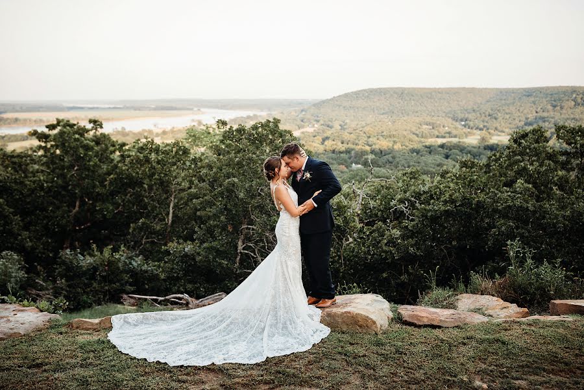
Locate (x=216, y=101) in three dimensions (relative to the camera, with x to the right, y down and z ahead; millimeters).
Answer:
(-10962, -13597, 62562)

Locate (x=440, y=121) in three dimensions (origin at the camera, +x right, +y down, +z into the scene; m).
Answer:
(14.82, -7.30, 43.12)

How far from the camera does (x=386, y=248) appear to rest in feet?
36.4

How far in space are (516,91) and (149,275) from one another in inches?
1728

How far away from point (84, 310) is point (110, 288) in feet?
3.48

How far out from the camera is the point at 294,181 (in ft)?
19.8

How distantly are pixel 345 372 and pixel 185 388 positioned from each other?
156cm

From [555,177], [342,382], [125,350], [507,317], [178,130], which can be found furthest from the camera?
[178,130]

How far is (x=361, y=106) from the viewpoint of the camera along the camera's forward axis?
54250 millimetres

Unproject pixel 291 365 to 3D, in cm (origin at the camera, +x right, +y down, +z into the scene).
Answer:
(-1, 176, 446)

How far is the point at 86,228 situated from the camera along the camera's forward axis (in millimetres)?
17422

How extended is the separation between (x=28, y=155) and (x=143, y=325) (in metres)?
14.6

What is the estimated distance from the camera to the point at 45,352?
16.3ft

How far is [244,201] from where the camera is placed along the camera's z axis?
13.2 m

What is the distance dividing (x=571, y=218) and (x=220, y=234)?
9.54m

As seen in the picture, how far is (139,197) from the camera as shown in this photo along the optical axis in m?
17.1

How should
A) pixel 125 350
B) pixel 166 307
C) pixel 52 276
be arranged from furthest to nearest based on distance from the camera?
pixel 52 276
pixel 166 307
pixel 125 350

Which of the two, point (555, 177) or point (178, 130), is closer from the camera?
point (555, 177)

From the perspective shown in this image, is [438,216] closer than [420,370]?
No

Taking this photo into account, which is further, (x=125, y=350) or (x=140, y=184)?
(x=140, y=184)

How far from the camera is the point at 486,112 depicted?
43.2 meters

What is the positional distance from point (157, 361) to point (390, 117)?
4707 cm

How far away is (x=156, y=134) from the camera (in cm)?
3012
